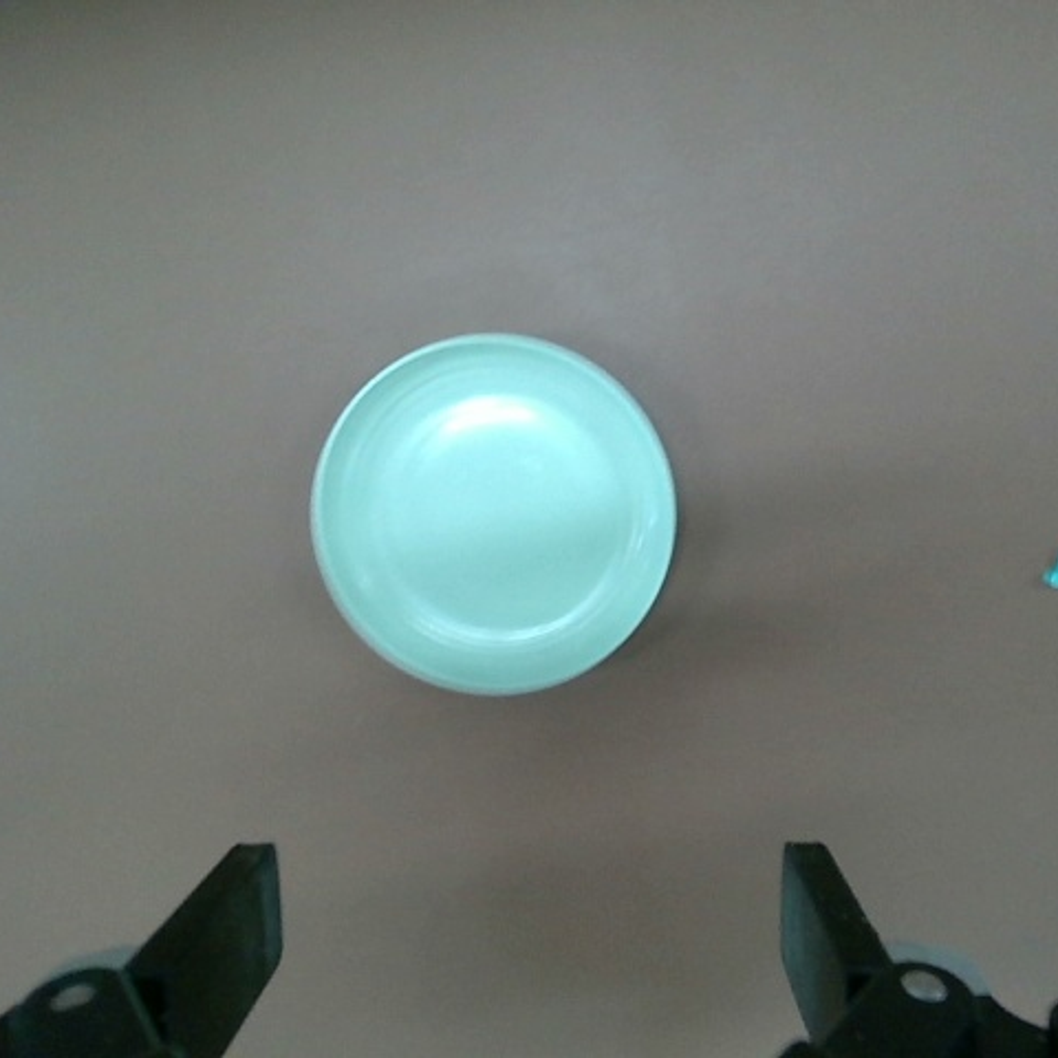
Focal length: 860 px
the plate located at (494, 501) broader than 14 cm
(yes/no)
yes
